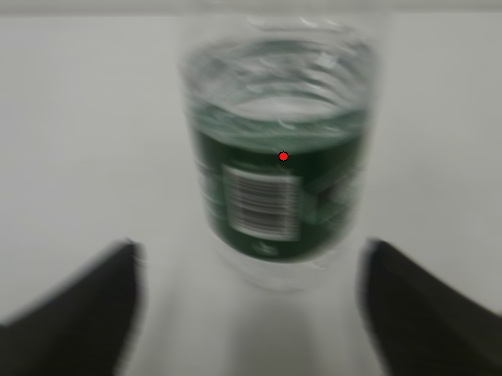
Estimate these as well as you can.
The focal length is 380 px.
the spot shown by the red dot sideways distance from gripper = right 1 cm
